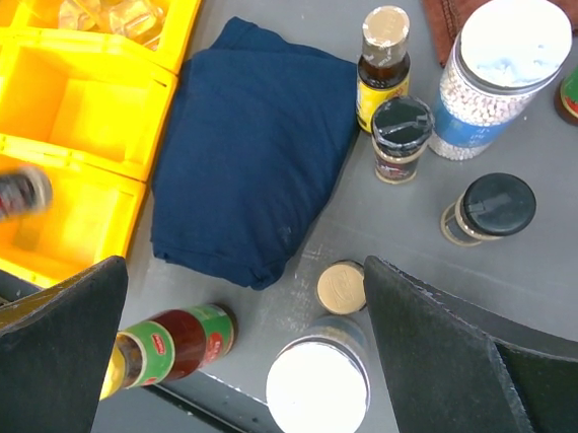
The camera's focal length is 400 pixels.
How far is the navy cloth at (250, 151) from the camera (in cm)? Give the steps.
True size ≈ 24.5 cm
Endpoints: (206, 273), (289, 44)
Apparent size = √((289 - 206)² + (273 - 44)²) = 244 px
Distance = focal length · true size / apparent size = 400 · 24.5 / 244 = 40.2 cm
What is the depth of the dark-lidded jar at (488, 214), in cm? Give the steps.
True size ≈ 4.0 cm
Endpoints: (477, 180), (497, 239)
Apparent size = √((497 - 477)² + (239 - 180)²) = 62 px
Distance = focal length · true size / apparent size = 400 · 4.0 / 62 = 25.8 cm
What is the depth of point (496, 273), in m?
0.336
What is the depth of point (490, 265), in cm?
33.8
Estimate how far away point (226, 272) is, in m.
0.349
